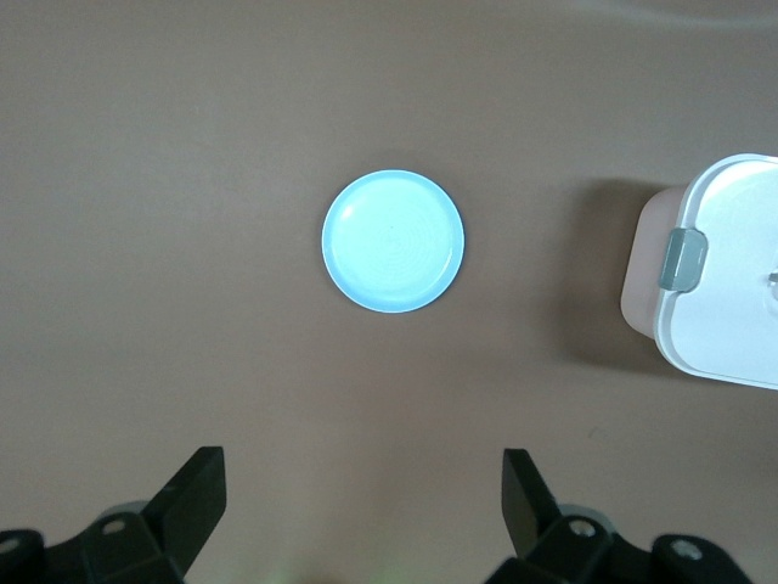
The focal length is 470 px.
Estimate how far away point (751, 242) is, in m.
0.49
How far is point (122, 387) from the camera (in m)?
0.66
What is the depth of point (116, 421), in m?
0.66
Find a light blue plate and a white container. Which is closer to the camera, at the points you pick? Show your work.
Light blue plate: at (393, 236), depth ≈ 62.5 cm
White container: at (700, 282), depth ≈ 49.0 cm
Depths: 49.0 < 62.5
Closer to the camera: white container
